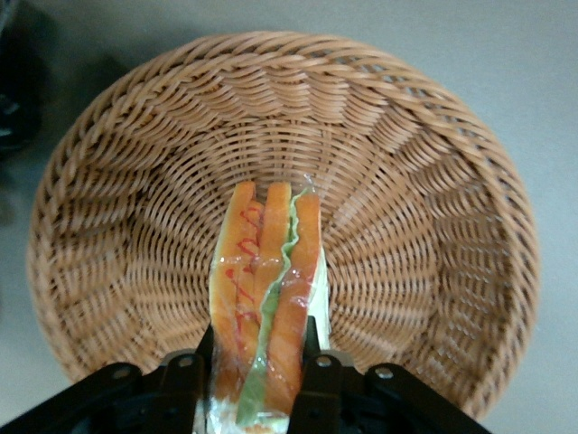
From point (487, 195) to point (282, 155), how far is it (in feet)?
0.379

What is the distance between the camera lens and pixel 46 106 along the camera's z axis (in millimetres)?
228

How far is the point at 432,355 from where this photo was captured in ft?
0.784

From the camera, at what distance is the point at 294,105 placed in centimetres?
19.7

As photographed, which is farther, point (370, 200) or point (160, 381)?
point (370, 200)

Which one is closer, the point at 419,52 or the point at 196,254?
the point at 419,52

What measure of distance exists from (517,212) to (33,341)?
14.12 inches

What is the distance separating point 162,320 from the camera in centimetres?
25.5

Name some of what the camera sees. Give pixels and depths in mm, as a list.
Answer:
- round reddish-brown wicker basket (406, 180): 215 mm
- sandwich (266, 288): 149 mm

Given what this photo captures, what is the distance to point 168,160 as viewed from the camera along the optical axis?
0.726 ft

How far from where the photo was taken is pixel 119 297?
24.7cm

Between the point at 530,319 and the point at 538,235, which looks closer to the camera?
the point at 530,319

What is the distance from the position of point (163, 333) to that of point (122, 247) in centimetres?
7.1

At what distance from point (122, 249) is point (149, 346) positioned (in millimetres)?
78

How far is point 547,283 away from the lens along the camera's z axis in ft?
0.822

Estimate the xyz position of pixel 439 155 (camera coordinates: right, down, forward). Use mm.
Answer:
(78, -35, 184)

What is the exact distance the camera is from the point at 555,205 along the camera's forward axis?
0.233 m

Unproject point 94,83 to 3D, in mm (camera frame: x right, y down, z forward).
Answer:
(-126, -88, 223)
